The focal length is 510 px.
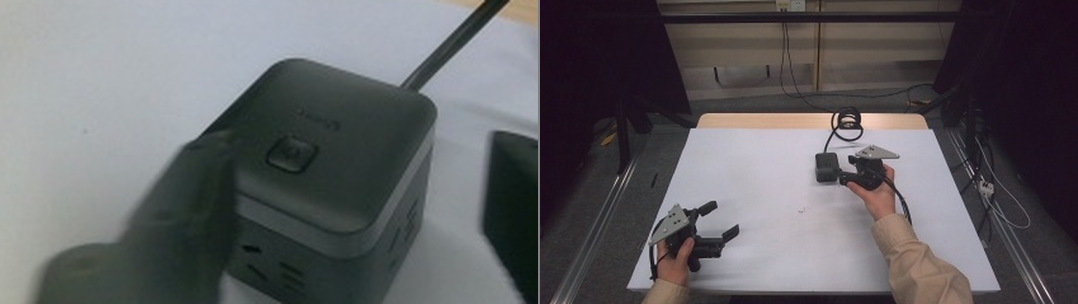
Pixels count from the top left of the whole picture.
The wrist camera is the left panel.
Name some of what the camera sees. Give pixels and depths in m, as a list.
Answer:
- cube (337, 173): 0.136 m

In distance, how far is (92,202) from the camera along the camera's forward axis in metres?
0.218

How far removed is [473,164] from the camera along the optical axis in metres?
0.205

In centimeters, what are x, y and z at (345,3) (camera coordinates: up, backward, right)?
(9.1, -30.6, 4.7)

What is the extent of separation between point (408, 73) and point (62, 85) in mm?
182

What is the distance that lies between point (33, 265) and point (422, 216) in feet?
0.477

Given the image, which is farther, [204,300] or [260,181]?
[260,181]

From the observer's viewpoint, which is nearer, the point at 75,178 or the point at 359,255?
the point at 359,255

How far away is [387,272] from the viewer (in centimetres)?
15.9

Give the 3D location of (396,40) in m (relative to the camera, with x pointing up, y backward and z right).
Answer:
(0.061, -0.272, 0.070)

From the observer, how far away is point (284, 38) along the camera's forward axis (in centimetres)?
28.6

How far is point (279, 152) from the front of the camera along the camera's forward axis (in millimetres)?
143

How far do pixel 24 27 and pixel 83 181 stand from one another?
15.5cm

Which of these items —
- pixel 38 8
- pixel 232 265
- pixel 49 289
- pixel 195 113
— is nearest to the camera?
pixel 49 289

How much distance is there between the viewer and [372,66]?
25.8 centimetres

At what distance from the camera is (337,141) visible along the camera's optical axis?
0.472ft

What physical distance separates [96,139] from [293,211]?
0.144m

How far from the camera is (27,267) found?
0.200 m
